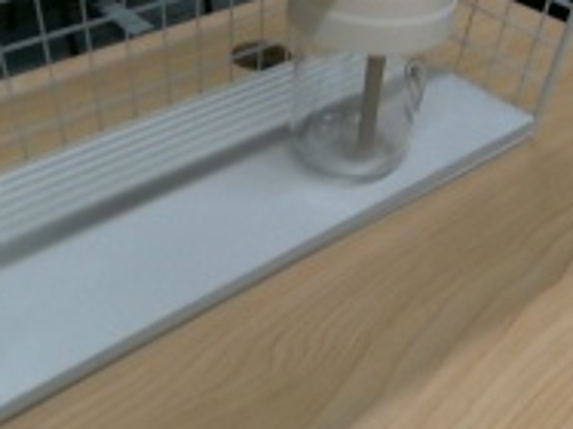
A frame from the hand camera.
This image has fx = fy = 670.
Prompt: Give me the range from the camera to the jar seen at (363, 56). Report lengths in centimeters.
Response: 33.2 centimeters

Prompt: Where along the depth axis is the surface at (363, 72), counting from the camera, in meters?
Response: 0.339 meters

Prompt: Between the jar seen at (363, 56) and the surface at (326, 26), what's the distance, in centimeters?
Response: 2.3 centimeters

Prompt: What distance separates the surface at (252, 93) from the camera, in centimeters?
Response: 46.3 centimeters

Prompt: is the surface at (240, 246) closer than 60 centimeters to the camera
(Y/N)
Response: Y

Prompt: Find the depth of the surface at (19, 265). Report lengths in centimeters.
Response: 32.5 centimeters

